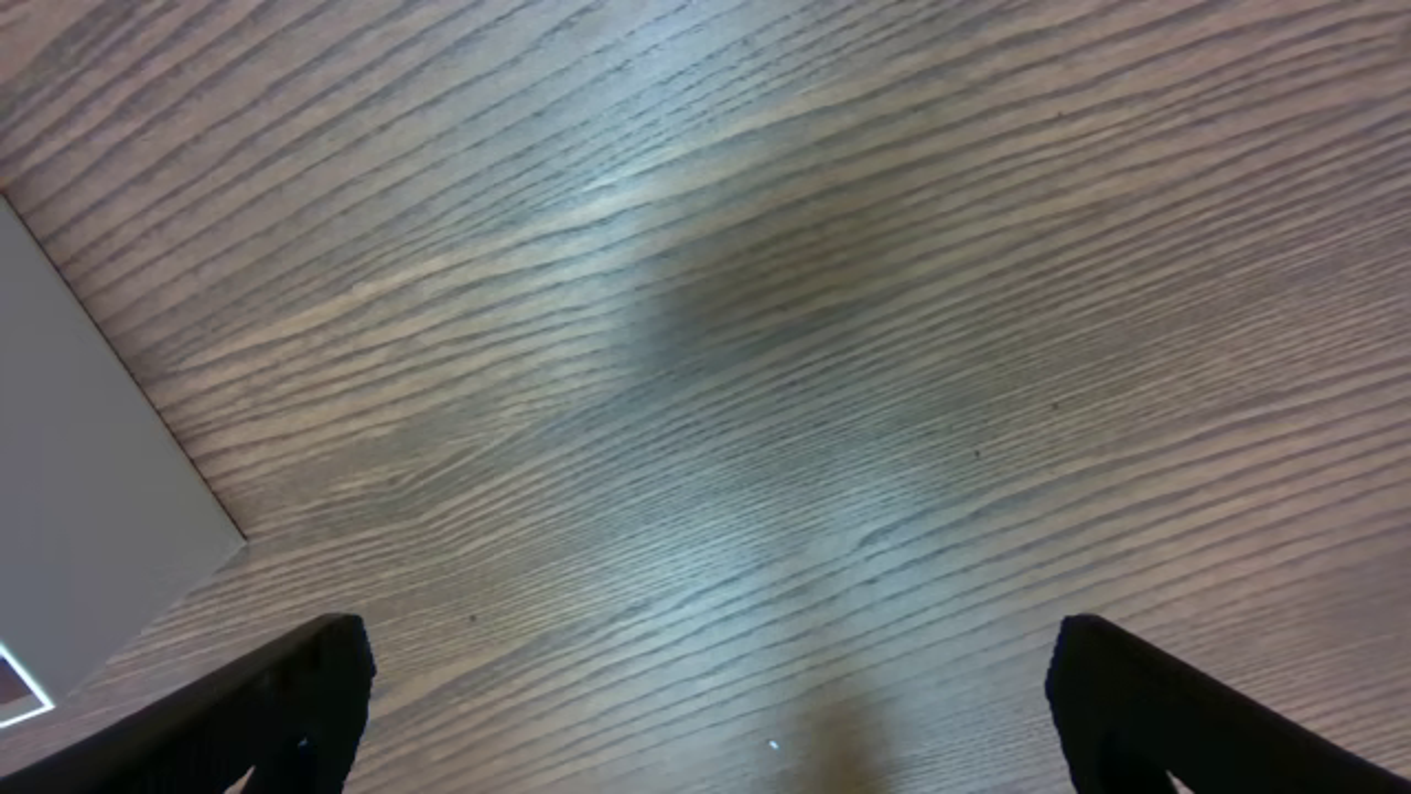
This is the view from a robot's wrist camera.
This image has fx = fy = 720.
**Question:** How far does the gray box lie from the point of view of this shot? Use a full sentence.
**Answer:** Seen from the camera, the gray box lies at a depth of 243mm.

